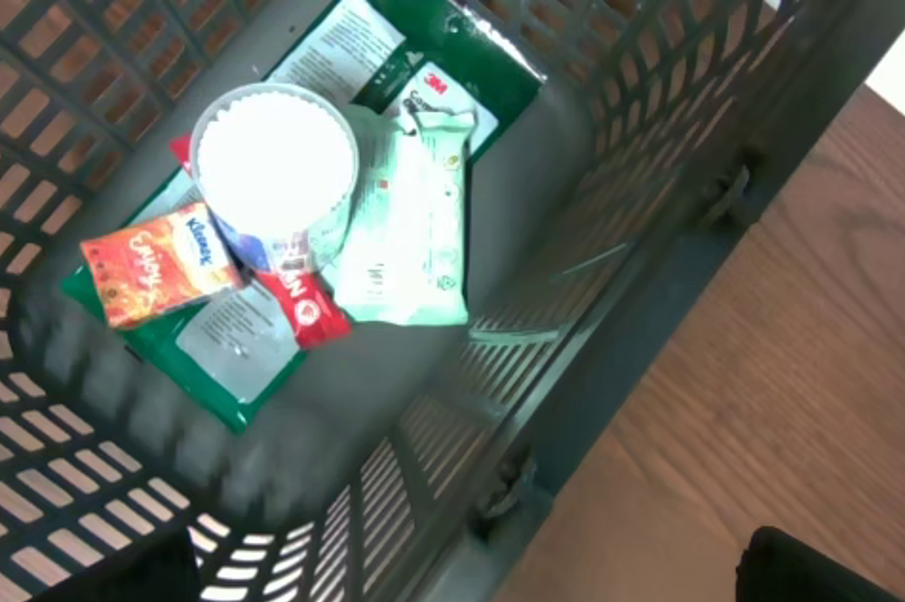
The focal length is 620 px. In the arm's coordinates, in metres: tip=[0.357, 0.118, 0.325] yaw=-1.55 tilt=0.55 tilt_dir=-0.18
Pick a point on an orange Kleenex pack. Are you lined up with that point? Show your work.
Orange Kleenex pack: at (160, 264)
Where the gripper would land: (411, 450)
Offset right in the image ≈ -0.140 m
Offset up in the image ≈ 0.096 m
Image right, in the arm's axes = (cos(yaw), sin(yaw)) = (cos(-1.55), sin(-1.55)) = (0.021, -1.000)
Image up, in the arm's axes = (-sin(yaw), cos(yaw)) = (1.000, 0.021)
Move = offset right × image right + offset up × image up = -0.140 × (0.021, -1.000) + 0.096 × (1.000, 0.021) = (0.093, 0.142) m
Goal = tip + move = (0.357, 0.118) + (0.093, 0.142) = (0.450, 0.260) m
Length of the move = √(0.093² + 0.142²) = 0.170 m
Lined up (within 0.02 m)? 0.170 ≥ 0.02, so no
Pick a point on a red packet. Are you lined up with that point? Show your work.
Red packet: at (320, 323)
Where the gripper would land: (411, 450)
Offset right in the image ≈ -0.052 m
Offset up in the image ≈ 0.067 m
Image right, in the arm's axes = (cos(yaw), sin(yaw)) = (cos(-1.55), sin(-1.55)) = (0.021, -1.000)
Image up, in the arm's axes = (-sin(yaw), cos(yaw)) = (1.000, 0.021)
Move = offset right × image right + offset up × image up = -0.052 × (0.021, -1.000) + 0.067 × (1.000, 0.021) = (0.066, 0.053) m
Goal = tip + move = (0.357, 0.118) + (0.066, 0.053) = (0.423, 0.171) m
Length of the move = √(0.066² + 0.053²) = 0.085 m
Lined up (within 0.02 m)? 0.085 ≥ 0.02, so no
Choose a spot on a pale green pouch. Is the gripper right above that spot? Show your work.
Pale green pouch: at (396, 276)
Where the gripper would land: (411, 450)
Offset right in the image ≈ -0.006 m
Offset up in the image ≈ 0.097 m
Image right, in the arm's axes = (cos(yaw), sin(yaw)) = (cos(-1.55), sin(-1.55)) = (0.021, -1.000)
Image up, in the arm's axes = (-sin(yaw), cos(yaw)) = (1.000, 0.021)
Move = offset right × image right + offset up × image up = -0.006 × (0.021, -1.000) + 0.097 × (1.000, 0.021) = (0.097, 0.008) m
Goal = tip + move = (0.357, 0.118) + (0.097, 0.008) = (0.454, 0.126) m
Length of the move = √(0.097² + 0.008²) = 0.097 m
Lined up (within 0.02 m)? 0.097 ≥ 0.02, so no
